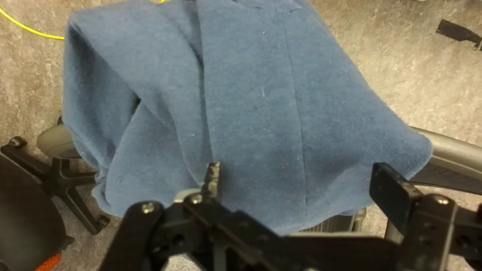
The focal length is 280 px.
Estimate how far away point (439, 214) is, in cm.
10.0
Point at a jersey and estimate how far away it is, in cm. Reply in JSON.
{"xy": [255, 93], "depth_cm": 15.8}
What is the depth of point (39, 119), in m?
1.29
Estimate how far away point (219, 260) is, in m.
0.10
